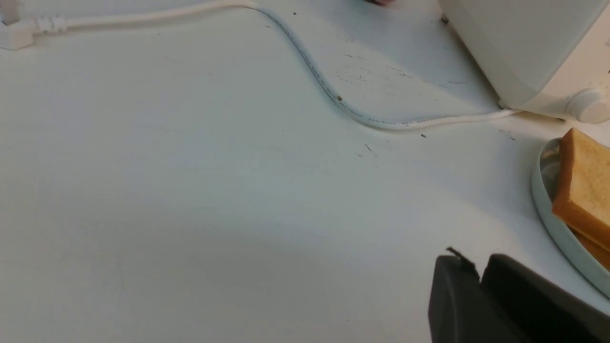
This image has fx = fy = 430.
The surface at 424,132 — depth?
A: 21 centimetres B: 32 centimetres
B
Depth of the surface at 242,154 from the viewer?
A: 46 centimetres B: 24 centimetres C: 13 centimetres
B
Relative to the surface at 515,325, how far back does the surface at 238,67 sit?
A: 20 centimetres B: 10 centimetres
A
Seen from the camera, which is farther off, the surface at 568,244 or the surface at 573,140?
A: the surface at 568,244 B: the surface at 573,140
B
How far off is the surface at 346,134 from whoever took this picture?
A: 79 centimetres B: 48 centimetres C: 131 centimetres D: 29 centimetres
D
